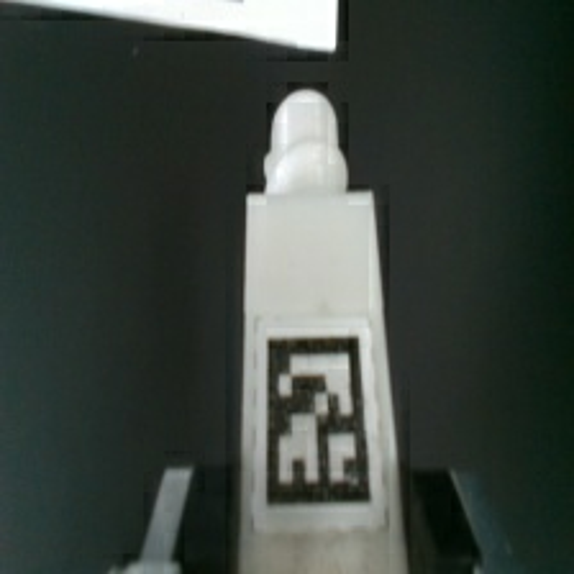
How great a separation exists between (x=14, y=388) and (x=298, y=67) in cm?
16.5

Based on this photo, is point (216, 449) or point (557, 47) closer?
point (216, 449)

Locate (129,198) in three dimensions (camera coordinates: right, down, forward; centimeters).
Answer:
(-8.1, -2.4, 20.3)

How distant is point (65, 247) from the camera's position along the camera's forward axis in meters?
0.20

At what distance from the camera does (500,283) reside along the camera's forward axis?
21.0cm

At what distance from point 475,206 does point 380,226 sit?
51mm

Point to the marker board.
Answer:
(270, 21)

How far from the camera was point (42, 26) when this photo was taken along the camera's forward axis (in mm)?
208

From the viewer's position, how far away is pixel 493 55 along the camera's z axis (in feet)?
0.73

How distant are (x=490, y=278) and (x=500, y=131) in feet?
0.15

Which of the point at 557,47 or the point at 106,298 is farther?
the point at 557,47

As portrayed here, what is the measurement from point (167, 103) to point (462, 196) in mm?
155

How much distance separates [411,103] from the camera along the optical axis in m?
0.21

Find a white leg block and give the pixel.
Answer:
[313,283]

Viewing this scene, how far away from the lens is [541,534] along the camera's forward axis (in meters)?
0.20

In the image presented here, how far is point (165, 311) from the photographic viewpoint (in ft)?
0.65

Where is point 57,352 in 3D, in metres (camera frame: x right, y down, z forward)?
(-0.112, 0.019, 0.196)

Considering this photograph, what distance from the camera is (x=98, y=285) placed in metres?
0.20
